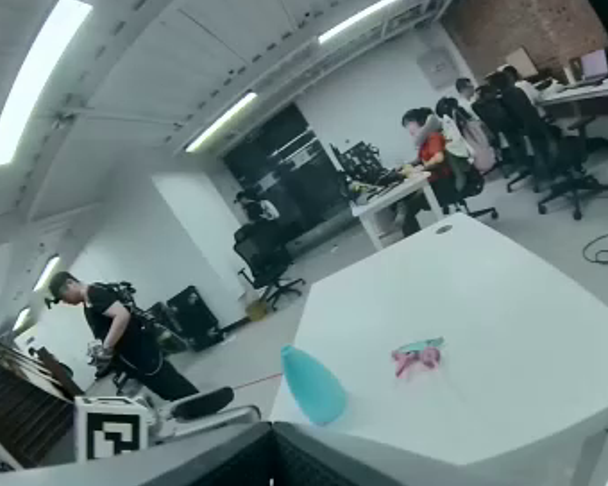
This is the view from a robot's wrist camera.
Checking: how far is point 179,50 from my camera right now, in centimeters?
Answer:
224.5 centimeters.
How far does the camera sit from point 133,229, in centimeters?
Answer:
343.1 centimeters.
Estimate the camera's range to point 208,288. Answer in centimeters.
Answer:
356.4 centimeters.
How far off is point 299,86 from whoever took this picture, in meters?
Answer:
4.441 meters.
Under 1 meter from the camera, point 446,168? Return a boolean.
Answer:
False
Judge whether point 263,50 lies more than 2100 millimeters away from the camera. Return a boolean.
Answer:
True
